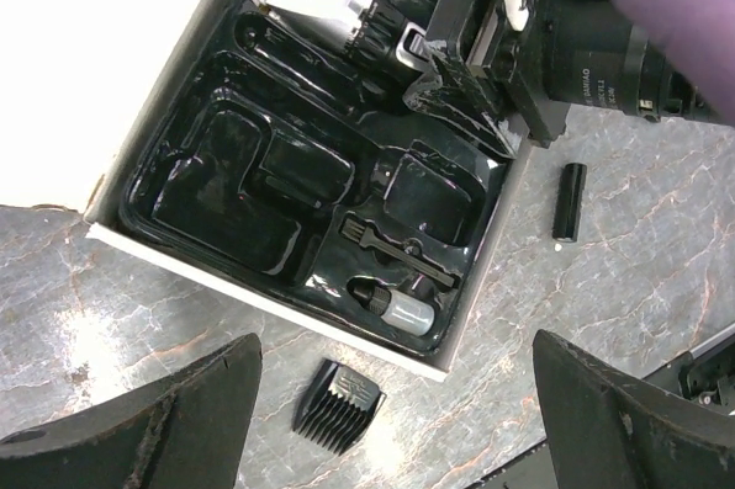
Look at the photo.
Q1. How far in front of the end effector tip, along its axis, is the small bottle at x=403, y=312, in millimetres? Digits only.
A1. 88

